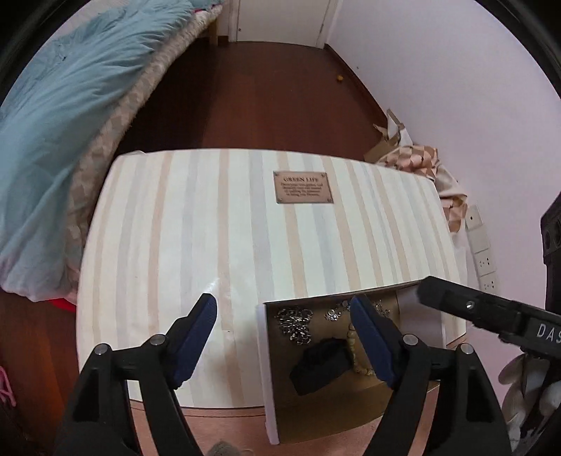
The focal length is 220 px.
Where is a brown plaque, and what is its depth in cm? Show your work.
Location: (303, 187)
Edge pixels: (274, 187), (330, 187)
Size in pixels = 330 - 274 = 56 px
Physical size ≈ 7.5 cm
Distance from the camera = focal length · physical size / size in pixels = 220 · 7.5 / 56 = 29.5 cm
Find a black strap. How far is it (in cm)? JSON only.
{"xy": [321, 361], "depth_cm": 15.6}
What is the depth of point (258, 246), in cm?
23.5
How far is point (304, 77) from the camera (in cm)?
117.4
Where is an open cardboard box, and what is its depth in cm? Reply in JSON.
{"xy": [267, 368], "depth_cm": 13.1}
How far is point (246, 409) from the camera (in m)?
0.17
